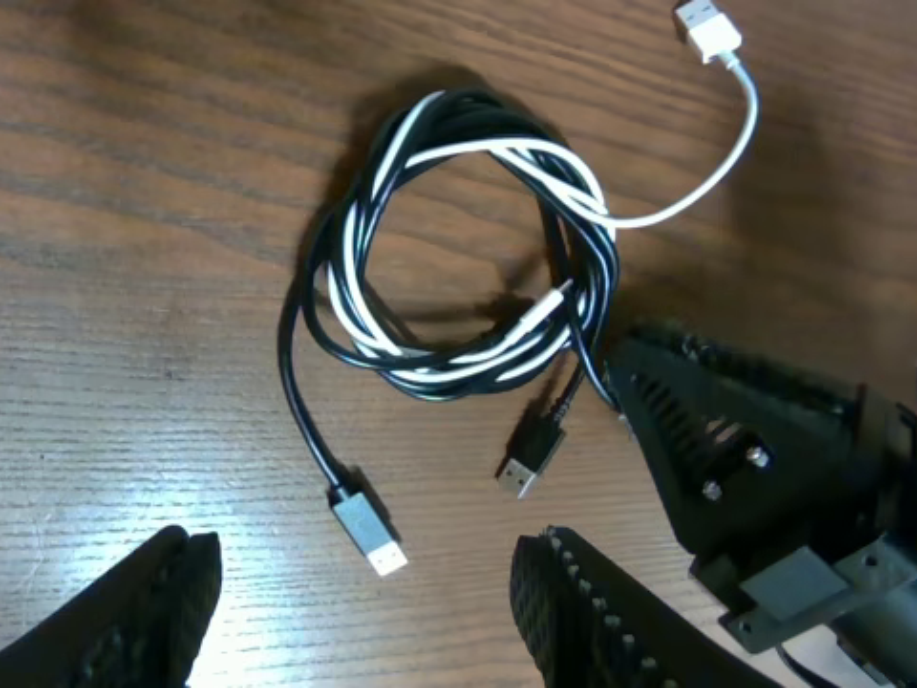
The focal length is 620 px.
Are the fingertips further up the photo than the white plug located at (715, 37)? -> No.
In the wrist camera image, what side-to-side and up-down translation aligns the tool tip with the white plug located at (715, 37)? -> Right 0.133 metres, up 0.074 metres.
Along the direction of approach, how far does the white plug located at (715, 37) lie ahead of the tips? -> 0.194 metres.
